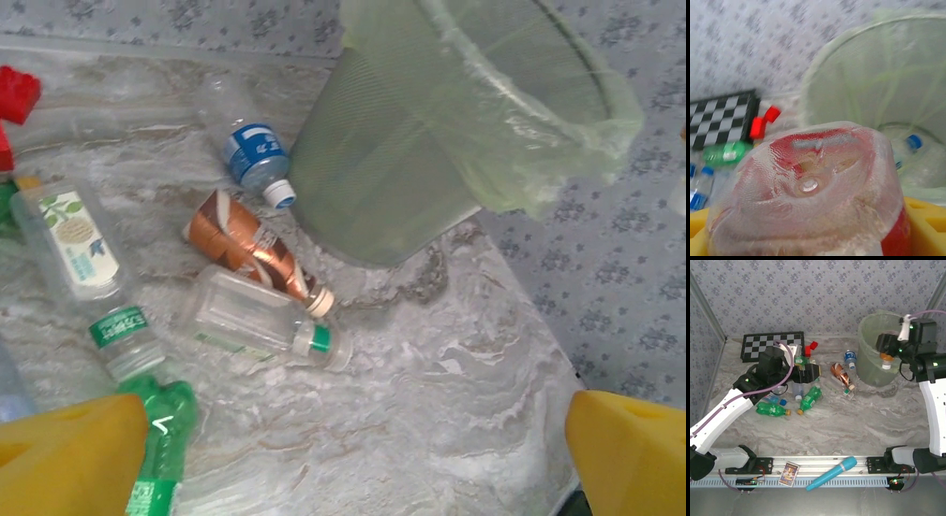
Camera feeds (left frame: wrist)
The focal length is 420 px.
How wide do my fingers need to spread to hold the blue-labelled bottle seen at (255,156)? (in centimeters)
approximately 6.2 cm
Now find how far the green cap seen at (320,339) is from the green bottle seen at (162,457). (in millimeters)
approximately 167 mm
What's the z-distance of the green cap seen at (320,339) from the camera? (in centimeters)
approximately 40.3 cm
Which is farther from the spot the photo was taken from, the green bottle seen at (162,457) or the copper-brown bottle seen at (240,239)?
the copper-brown bottle
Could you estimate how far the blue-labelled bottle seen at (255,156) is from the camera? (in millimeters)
approximately 450 mm
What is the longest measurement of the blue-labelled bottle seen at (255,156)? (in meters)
approximately 0.172 m
